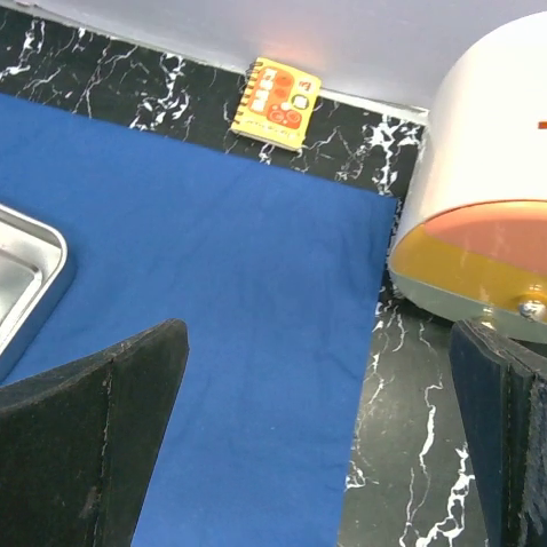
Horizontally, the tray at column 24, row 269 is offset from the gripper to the left.
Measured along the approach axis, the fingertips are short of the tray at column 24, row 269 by 19.5 centimetres.
